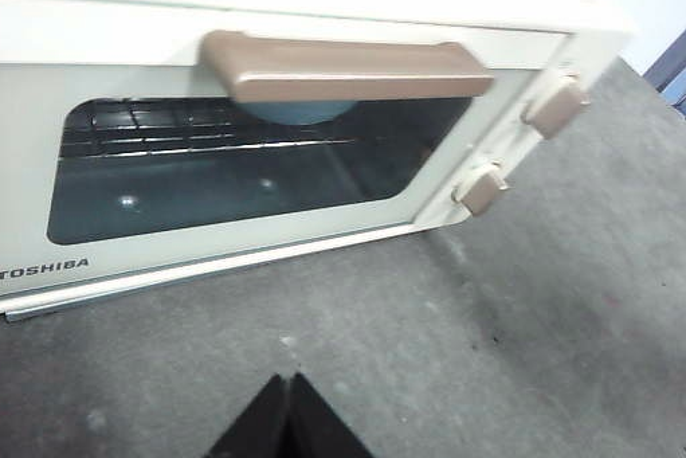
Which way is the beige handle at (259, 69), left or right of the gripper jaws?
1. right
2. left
2. left
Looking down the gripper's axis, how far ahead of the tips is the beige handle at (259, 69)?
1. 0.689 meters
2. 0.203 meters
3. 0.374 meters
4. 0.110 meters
4. 0.110 meters
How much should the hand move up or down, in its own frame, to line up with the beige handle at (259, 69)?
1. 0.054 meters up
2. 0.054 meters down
1. 0.054 meters up
